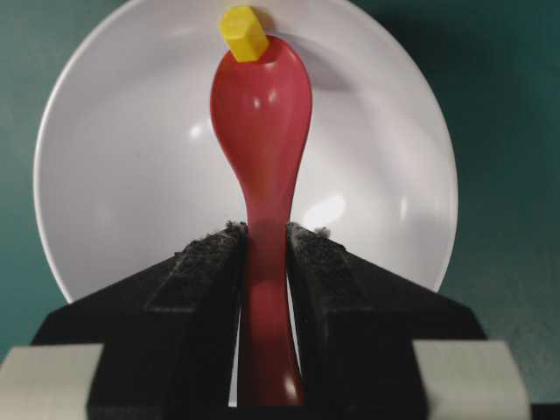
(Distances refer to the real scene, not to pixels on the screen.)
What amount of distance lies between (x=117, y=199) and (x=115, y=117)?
0.112ft

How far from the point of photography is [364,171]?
238mm

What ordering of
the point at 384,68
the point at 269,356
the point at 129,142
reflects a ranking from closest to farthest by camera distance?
the point at 269,356
the point at 384,68
the point at 129,142

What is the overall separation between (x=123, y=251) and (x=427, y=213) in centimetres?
12.5

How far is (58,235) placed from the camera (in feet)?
0.722

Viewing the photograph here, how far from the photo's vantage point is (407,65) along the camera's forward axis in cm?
18.7

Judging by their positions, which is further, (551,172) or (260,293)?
(551,172)

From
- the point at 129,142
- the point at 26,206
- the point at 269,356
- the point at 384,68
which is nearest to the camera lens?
the point at 269,356

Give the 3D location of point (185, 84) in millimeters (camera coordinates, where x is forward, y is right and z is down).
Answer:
(239, -38, -56)

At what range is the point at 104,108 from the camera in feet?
0.735

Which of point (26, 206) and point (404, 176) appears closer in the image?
point (404, 176)

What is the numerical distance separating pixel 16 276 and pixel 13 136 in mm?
74

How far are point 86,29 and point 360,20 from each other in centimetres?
15.0

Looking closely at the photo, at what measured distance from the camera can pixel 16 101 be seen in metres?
0.289

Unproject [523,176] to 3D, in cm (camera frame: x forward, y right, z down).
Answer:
(24.8, 10.8, -1.8)

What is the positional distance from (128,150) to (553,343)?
0.206 meters

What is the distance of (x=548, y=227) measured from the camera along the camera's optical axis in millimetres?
249

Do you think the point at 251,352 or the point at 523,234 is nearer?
the point at 251,352

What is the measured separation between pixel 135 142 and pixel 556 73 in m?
0.180

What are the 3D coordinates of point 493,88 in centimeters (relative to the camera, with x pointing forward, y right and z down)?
(24.5, 9.4, -5.6)

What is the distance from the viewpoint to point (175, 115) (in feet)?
0.806

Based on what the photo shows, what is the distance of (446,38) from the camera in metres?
0.246

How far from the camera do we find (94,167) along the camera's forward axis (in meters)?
0.230
